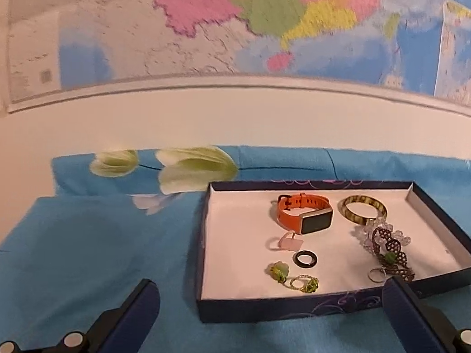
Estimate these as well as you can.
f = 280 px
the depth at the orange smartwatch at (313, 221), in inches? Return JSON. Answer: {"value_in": 12.0}
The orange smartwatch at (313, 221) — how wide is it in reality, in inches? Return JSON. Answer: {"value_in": 2.4}
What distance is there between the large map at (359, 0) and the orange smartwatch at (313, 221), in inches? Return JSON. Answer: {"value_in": 13.0}
